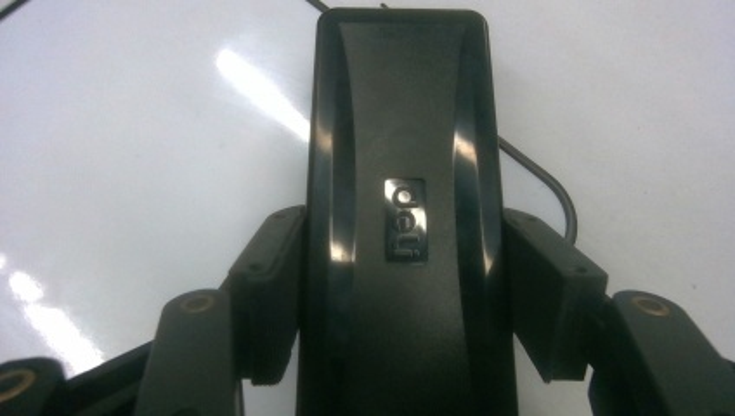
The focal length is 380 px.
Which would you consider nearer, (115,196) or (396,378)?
(396,378)

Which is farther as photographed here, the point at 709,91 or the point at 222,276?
the point at 709,91

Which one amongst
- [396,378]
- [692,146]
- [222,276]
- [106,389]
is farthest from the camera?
[692,146]

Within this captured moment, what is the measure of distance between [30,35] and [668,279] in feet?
0.798

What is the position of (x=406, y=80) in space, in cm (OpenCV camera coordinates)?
(1.0, -3.1, 9.2)

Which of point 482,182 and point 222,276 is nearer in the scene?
point 482,182

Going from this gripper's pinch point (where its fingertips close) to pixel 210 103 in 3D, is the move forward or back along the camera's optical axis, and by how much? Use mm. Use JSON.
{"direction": "forward", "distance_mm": 21}

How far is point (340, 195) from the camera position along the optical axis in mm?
86

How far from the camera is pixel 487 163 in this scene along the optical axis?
0.285 feet

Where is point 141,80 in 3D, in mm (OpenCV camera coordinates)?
(-81, -47, 135)

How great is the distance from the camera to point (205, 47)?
0.139 metres

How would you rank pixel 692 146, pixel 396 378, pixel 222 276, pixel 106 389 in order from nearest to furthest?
pixel 106 389 < pixel 396 378 < pixel 222 276 < pixel 692 146

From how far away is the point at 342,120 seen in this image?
3.53 inches

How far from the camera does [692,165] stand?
0.447ft

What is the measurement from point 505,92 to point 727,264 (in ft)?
0.313

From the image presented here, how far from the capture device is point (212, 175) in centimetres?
12.7

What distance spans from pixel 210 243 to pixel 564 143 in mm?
128

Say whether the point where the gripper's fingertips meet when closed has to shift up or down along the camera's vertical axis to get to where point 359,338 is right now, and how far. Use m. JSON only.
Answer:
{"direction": "down", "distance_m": 0.019}

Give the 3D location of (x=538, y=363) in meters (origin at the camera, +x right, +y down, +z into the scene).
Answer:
(0.034, 0.030, 0.074)

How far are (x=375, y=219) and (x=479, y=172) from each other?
26 mm

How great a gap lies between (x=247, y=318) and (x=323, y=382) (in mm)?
25

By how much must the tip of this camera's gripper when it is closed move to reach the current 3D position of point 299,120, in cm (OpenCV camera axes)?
(-3.3, -3.9, 2.0)

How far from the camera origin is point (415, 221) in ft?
0.276

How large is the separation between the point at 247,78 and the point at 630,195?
143mm

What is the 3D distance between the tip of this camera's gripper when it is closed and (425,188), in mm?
30

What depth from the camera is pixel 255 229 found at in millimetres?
122

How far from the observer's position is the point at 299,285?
8.4cm
